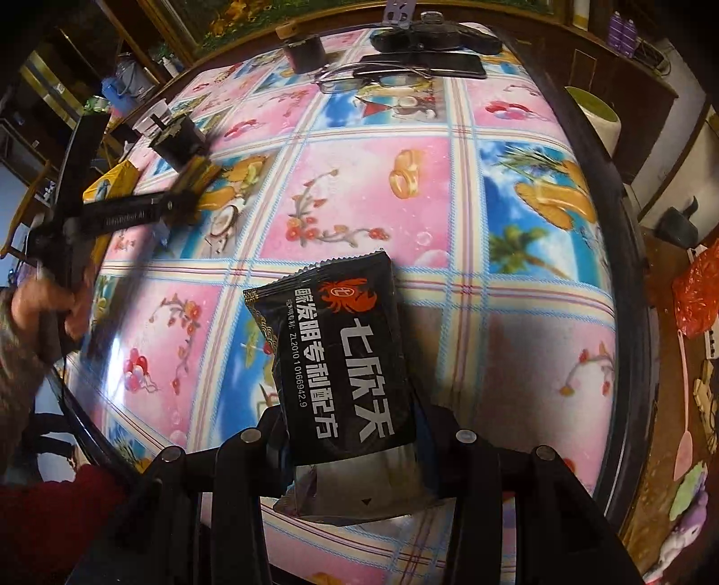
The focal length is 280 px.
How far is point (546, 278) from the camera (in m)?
0.128
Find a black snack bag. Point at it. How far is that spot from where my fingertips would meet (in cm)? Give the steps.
Where the fingertips would meet: pixel (357, 387), depth ≈ 12.9 cm
Black snack bag: pixel (328, 319), depth ≈ 10.8 cm
Ahead = object depth − fingertip depth = 10.8 − 12.9 = -2.1 cm
Right of the fingertips ≈ -1.2 cm
Down from the fingertips ≈ -3.3 cm
Straight-line distance = √(ahead² + right² + down²) = √((-2.1)² + (-1.2)² + (-3.3)²) = 4.1 cm
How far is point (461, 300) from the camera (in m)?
0.140
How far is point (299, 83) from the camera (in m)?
0.282
